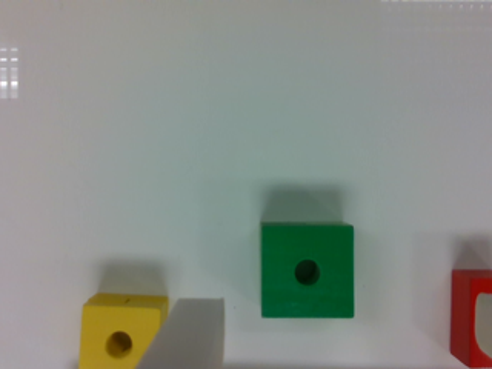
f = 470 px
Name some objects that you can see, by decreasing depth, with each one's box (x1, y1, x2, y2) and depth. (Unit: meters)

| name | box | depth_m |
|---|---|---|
| green cube block | [261, 223, 355, 318] | 0.327 |
| red block | [450, 269, 492, 367] | 0.312 |
| yellow cube block | [78, 294, 169, 369] | 0.302 |

